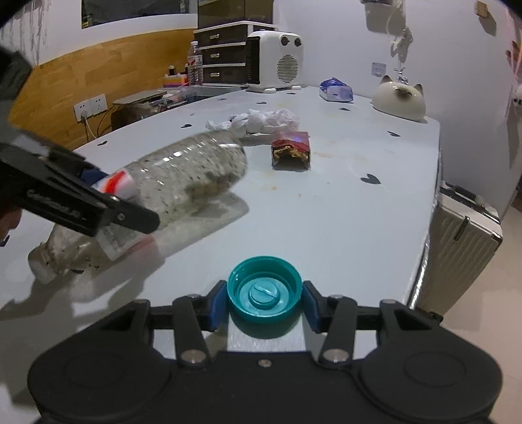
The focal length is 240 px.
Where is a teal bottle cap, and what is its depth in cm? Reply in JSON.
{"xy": [265, 286], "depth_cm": 14.4}
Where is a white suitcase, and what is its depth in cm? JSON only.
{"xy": [465, 230], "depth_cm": 58.8}
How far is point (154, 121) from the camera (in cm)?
54.0
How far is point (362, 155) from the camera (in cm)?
35.9
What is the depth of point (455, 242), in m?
0.631
